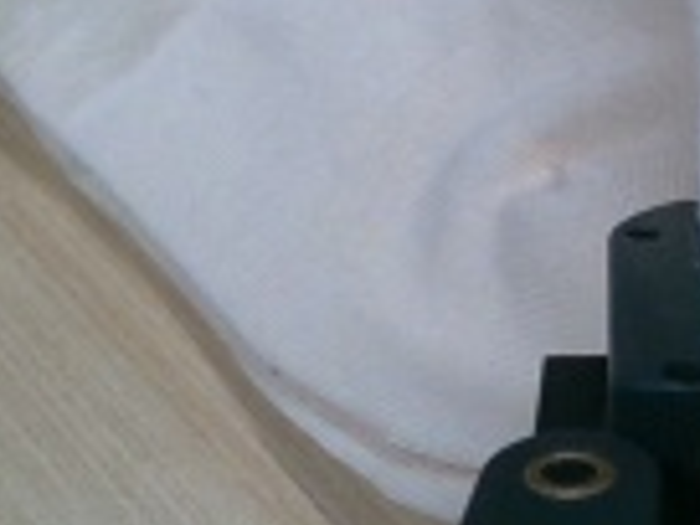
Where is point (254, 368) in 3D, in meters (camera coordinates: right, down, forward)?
(-0.010, 0.012, 0.134)

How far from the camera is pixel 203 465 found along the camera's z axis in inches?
5.62

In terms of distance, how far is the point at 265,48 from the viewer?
16.5 cm

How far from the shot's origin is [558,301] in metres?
0.116

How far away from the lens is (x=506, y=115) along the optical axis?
0.135 metres

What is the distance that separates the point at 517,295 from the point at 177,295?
5.2 cm

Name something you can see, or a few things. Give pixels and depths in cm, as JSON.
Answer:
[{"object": "sock", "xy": [393, 54], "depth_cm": 15.0}]

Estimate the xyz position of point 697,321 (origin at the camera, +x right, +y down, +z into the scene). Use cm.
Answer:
(2.5, 0.4, 7.9)

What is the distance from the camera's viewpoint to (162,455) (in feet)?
0.479

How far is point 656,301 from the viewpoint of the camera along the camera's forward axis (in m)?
0.082

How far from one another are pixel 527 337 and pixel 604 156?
0.025 meters

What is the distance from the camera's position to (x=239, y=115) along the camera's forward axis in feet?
0.518

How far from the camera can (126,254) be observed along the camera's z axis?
162mm
